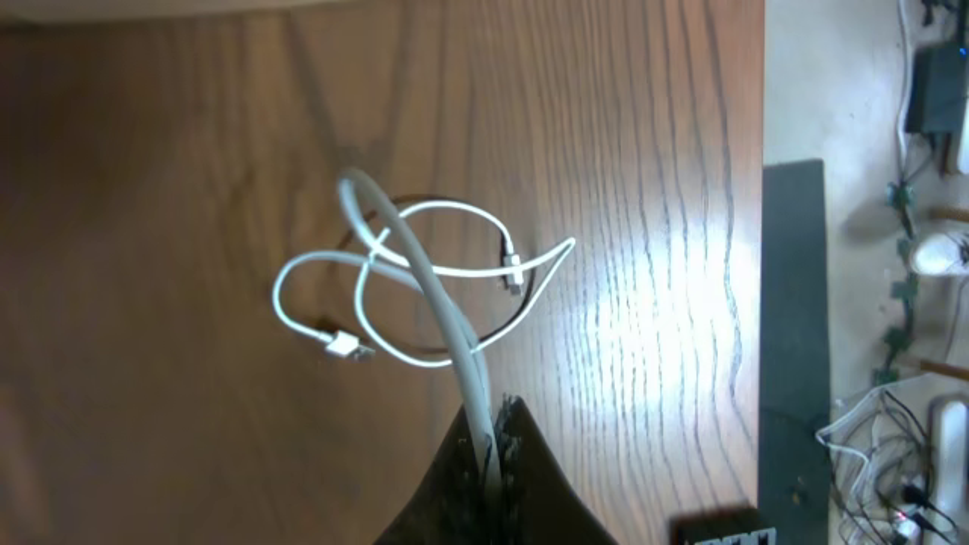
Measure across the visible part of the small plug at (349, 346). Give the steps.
True span ≈ 2.5 cm
Edge pixels: (332, 341), (373, 354)
Span in the image = √((373 − 332)² + (354 − 341)²) = 43 px
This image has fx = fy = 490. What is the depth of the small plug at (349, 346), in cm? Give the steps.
Depth = focal length × true span / span in the image = 490 × 2.5 / 43 = 28.5 cm
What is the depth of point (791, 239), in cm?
120.2
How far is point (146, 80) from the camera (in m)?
0.248
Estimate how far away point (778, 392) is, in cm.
128.6
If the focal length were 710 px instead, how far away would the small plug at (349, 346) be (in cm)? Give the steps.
Depth = focal length × true span / span in the image = 710 × 2.5 / 43 = 41.3 cm
